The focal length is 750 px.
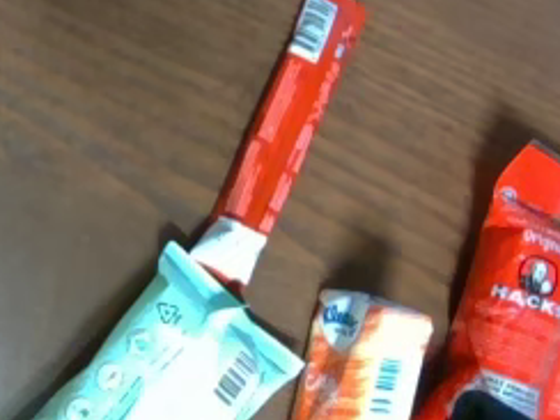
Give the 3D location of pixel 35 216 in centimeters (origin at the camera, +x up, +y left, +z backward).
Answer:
(-0.3, 10.9, -32.3)

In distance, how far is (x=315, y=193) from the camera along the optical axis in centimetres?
37.2

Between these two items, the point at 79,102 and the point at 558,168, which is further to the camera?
the point at 558,168

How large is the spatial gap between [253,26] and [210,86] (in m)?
0.036

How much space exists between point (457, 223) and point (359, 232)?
53 mm

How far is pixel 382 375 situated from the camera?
0.331m

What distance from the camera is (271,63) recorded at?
1.182ft

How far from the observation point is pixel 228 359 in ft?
1.101

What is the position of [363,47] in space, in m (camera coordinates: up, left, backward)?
(0.080, -0.039, -0.377)

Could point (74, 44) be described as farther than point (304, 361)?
No

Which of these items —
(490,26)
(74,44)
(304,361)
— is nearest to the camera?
(74,44)

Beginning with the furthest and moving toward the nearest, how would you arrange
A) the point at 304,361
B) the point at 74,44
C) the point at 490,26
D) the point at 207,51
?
the point at 490,26, the point at 304,361, the point at 207,51, the point at 74,44

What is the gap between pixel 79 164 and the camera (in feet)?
1.078

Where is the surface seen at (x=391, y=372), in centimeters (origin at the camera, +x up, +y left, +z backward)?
(-6.8, -4.4, -33.3)

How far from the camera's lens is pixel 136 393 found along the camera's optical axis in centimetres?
32.0

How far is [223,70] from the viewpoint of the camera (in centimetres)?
35.2

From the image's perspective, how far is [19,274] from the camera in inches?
12.65

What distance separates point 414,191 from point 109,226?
0.153 metres

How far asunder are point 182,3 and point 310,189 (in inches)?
4.24

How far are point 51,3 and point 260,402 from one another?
0.203 meters

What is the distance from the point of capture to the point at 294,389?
0.373m

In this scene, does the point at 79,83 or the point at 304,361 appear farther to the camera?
the point at 304,361

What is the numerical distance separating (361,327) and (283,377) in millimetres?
47
